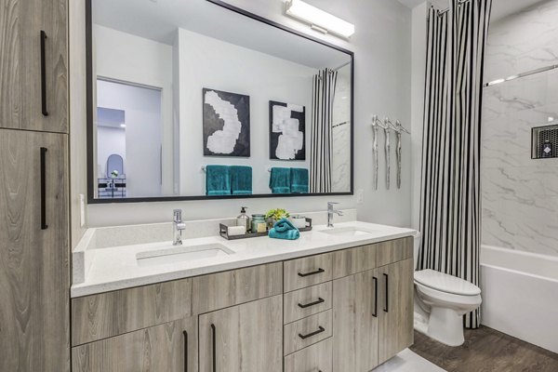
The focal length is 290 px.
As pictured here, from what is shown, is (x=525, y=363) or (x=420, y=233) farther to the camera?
(x=420, y=233)

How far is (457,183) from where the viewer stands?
2.31 m

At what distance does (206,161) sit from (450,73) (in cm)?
211

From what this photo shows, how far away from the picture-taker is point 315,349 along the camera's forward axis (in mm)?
1323

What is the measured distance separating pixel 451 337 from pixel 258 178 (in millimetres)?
1748

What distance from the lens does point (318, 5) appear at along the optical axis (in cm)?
205

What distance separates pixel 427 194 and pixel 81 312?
2.55 metres

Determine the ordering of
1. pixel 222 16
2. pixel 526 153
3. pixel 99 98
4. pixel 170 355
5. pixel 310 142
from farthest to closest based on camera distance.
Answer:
pixel 526 153 → pixel 310 142 → pixel 222 16 → pixel 99 98 → pixel 170 355

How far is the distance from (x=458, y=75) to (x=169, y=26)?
2.17m

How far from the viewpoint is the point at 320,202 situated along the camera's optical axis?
6.81 feet

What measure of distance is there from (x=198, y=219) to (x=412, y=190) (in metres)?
2.07

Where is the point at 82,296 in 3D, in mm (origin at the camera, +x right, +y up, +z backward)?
(-572, -320, -830)

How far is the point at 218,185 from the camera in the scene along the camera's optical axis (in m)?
1.64

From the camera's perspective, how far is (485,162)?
2.78 m

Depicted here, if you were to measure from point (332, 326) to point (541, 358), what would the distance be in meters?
1.54

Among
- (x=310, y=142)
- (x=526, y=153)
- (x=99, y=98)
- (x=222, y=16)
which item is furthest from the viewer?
(x=526, y=153)

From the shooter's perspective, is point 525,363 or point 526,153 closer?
point 525,363

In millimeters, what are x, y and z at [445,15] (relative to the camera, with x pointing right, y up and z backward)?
(1402, 1441, -2410)

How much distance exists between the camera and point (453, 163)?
7.66 feet

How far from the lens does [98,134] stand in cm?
132

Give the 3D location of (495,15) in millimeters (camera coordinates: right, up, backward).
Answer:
(2031, 1603, -2682)

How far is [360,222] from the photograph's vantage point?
2.15 metres

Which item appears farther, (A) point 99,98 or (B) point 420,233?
(B) point 420,233
